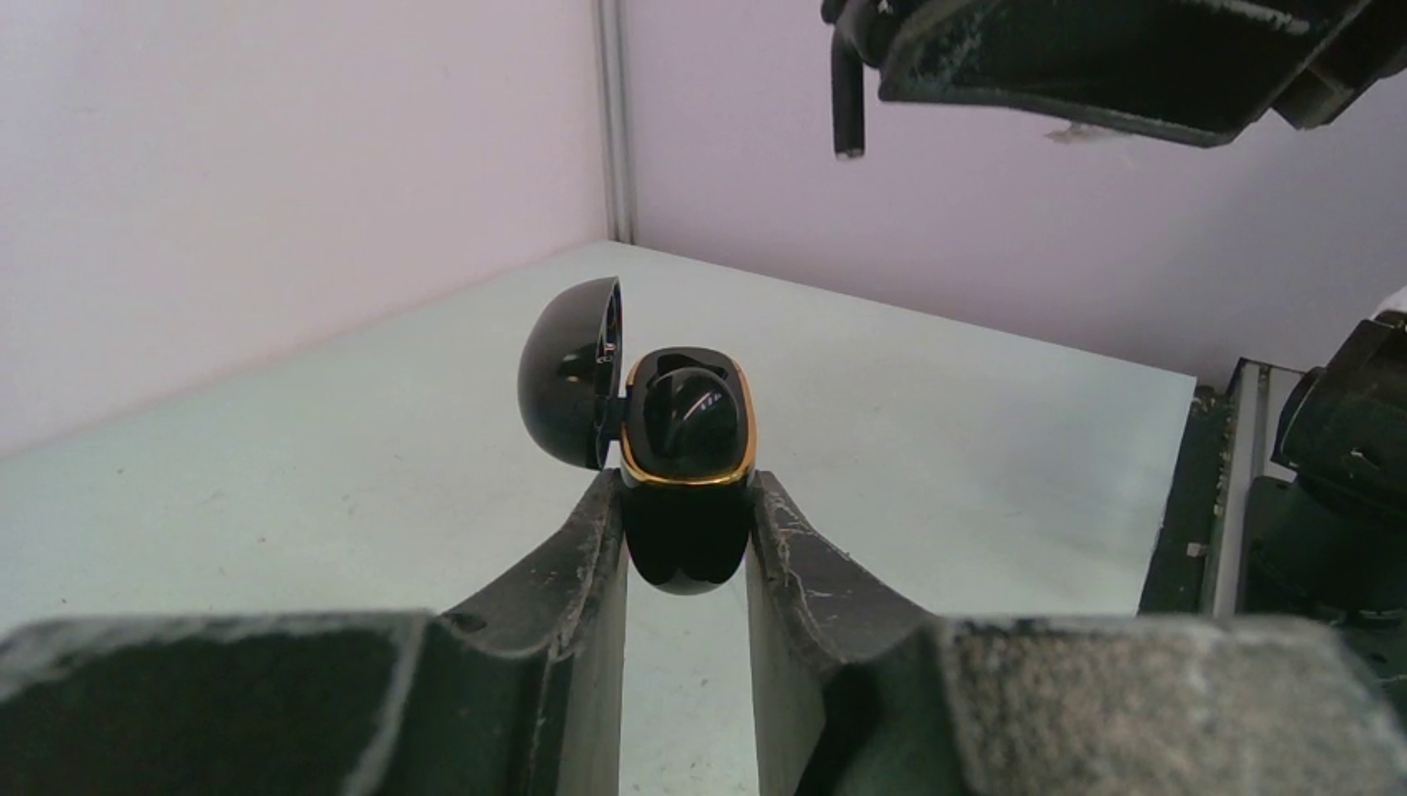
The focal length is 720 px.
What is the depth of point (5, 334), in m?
0.505
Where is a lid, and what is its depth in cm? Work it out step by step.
Position in the image: (569, 365)
Endpoints: (520, 370), (619, 373)
Span in pixels = √((619 - 520)² + (373 - 370)²) = 99 px
True span ≈ 1.5 cm
Distance = focal length × true span / span in pixels = 720 × 1.5 / 99 = 10.9 cm
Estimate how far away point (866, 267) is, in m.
0.806
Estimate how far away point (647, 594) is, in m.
0.401
